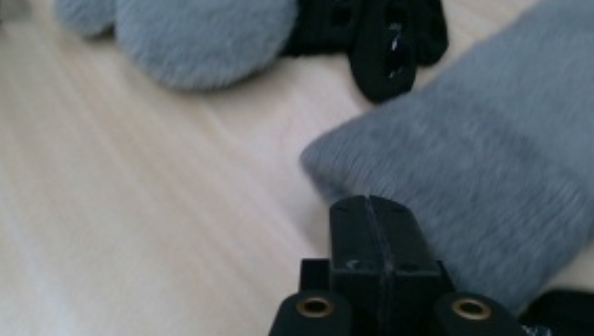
How far would I have to move to get from point 315,5 to point 57,326 in a straight line (cm)?
Answer:
17.2cm.
How far does the camera sit from point 70,127 (cm)?
Answer:
20.1cm.
Find the distance between point 574,150 and the camera. Measure in cm.
Answer:
14.4cm.
Depth check: which is nearer the camera, point 315,5 or point 477,313?
Answer:
Point 477,313.
depth of point 57,326
Measure in cm.
Answer:
15.4cm.
Compute the depth of point 456,47 in camera coordinates. Measure in cm.
Answer:
21.4cm.
How far off is point 59,40 from whoever took this picture (cm)?
Answer:
23.2cm.
